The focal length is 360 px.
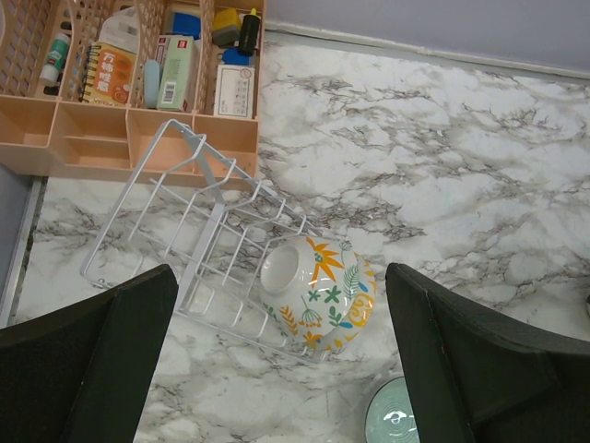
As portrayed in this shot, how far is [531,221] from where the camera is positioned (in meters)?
0.59

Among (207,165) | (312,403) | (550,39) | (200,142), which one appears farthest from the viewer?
(550,39)

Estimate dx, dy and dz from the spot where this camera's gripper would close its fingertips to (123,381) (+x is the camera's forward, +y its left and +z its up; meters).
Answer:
(-0.043, 0.045, -0.027)

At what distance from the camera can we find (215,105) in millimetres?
514

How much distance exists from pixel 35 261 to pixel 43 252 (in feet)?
0.05

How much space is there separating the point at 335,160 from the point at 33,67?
0.46 metres

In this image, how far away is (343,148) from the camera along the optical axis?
22.59 inches

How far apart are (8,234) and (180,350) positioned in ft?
0.88

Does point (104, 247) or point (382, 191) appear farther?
point (382, 191)

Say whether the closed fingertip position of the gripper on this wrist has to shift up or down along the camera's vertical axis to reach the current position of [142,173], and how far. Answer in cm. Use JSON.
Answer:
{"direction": "up", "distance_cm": 8.9}

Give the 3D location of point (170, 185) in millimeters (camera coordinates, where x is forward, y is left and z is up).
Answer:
(512, 182, 57)

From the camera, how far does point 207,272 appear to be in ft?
1.60

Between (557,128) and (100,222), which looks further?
(557,128)

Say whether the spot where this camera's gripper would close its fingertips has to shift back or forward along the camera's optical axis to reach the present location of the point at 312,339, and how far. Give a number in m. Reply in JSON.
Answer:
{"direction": "forward", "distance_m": 0.213}

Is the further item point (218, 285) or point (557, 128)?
point (557, 128)

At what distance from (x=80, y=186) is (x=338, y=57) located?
458 mm

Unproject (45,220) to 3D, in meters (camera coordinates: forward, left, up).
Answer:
(0.472, 0.334, 0.008)

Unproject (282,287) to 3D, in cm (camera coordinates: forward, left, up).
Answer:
(35.0, 1.5, -5.9)

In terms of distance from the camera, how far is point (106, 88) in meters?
0.49

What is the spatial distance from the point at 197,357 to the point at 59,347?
407mm

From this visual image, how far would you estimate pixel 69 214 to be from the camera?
0.48m

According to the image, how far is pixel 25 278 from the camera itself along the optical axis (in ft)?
1.48

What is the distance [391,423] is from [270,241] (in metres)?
0.28

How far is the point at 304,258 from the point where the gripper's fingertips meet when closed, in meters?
0.20

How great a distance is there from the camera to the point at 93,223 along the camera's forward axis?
481 mm

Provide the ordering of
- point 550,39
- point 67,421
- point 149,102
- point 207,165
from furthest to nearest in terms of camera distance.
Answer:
point 550,39 > point 149,102 > point 207,165 > point 67,421

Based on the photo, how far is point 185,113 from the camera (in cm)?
44.8
